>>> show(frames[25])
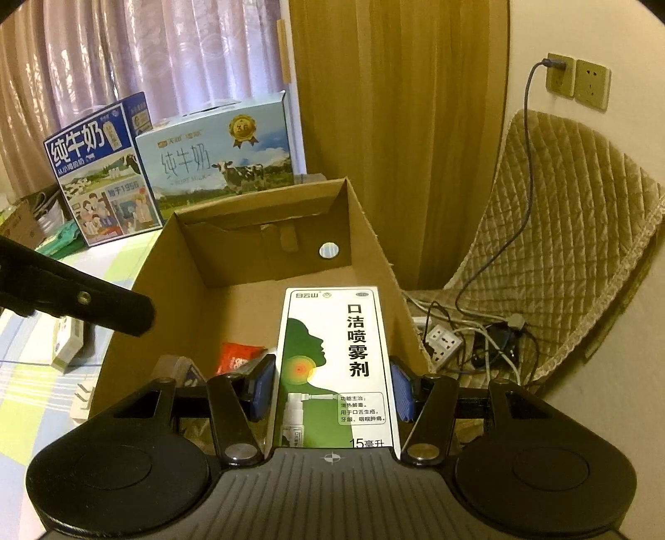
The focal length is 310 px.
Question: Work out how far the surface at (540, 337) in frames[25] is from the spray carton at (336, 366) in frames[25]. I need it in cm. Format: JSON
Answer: {"answer_cm": 57.2}

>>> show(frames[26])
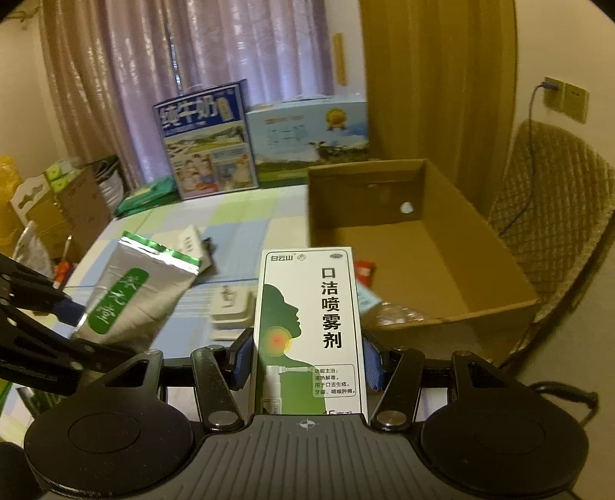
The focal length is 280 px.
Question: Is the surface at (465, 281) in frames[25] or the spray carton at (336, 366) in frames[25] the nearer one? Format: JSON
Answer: {"answer": "spray carton at (336, 366) in frames[25]"}

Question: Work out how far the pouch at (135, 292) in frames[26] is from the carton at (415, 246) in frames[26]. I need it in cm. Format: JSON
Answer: {"answer_cm": 43.4}

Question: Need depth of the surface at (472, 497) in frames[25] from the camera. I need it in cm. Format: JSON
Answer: {"answer_cm": 4.0}

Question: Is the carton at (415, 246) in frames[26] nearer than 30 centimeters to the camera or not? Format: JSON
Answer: {"answer": false}

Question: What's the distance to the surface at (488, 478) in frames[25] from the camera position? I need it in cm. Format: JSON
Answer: {"answer_cm": 4.4}

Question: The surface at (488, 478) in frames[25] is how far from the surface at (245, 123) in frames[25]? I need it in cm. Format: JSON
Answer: {"answer_cm": 53.1}

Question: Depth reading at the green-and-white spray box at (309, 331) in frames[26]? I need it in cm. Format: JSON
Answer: {"answer_cm": 13.3}

